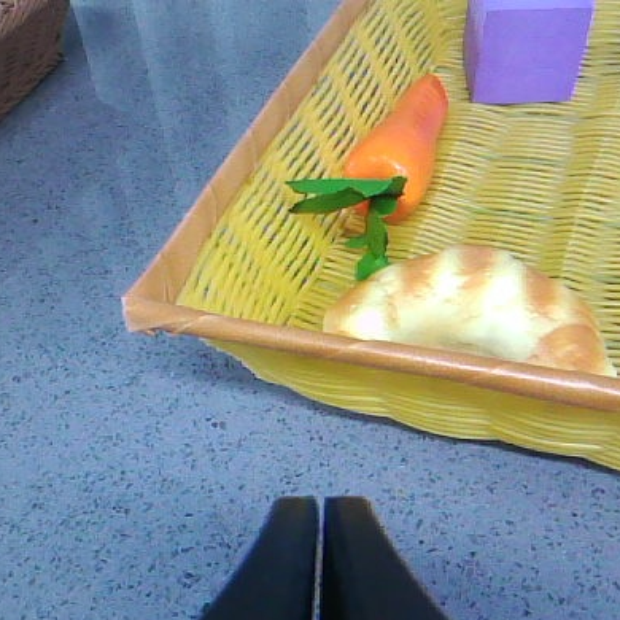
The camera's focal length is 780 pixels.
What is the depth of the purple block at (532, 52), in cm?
43.9
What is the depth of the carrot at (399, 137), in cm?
40.1
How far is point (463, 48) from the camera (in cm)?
48.5
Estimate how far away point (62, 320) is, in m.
0.378
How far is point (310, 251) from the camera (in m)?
0.364
